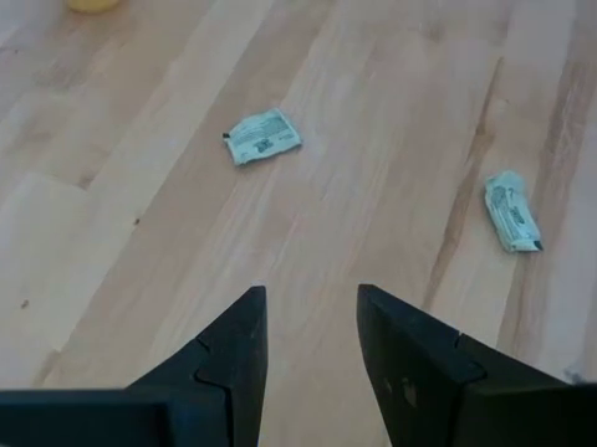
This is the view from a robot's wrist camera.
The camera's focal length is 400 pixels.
Looking at this picture, how long is the green-and-white packet at pixel (515,229) (mm)?
54 mm

